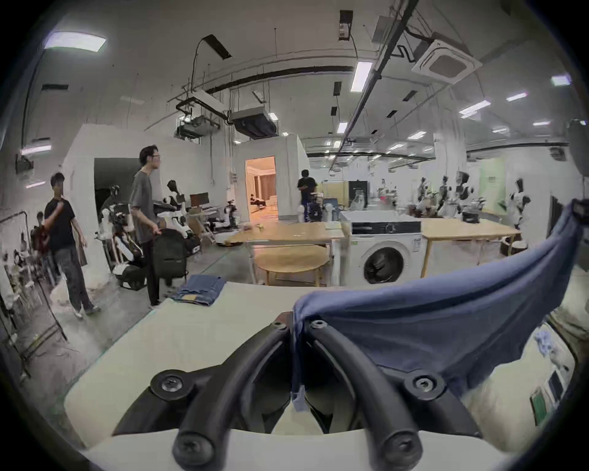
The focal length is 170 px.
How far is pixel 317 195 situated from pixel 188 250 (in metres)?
2.612

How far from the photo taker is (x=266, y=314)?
0.697 metres

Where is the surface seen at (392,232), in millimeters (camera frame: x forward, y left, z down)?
(1132, -698, -23)

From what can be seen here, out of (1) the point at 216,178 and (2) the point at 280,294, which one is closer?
(2) the point at 280,294

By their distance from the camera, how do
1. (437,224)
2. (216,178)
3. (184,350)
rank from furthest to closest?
(216,178) → (437,224) → (184,350)

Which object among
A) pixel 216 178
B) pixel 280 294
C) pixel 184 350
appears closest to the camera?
pixel 184 350

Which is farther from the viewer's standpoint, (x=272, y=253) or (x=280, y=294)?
(x=272, y=253)

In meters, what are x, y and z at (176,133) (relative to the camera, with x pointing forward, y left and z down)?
(4.037, 3.706, -3.205)

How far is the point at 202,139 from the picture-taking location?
500.5 cm

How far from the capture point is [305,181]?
175.40 inches

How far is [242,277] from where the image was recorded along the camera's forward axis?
7.360 feet

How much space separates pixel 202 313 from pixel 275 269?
84.3cm

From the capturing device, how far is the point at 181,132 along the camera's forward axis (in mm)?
4067

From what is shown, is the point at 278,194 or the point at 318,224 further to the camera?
the point at 278,194

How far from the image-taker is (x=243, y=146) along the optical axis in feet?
18.658

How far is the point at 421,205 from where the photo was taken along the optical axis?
501.4cm

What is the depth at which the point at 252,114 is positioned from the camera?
4017 mm

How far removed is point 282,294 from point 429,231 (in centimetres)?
127.5

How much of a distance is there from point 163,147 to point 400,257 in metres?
5.523

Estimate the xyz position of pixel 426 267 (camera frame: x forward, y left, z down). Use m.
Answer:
(1.183, -1.100, 0.267)

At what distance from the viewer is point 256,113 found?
13.144 feet

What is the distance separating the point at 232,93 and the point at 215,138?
1750mm

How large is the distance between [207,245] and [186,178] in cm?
236.3
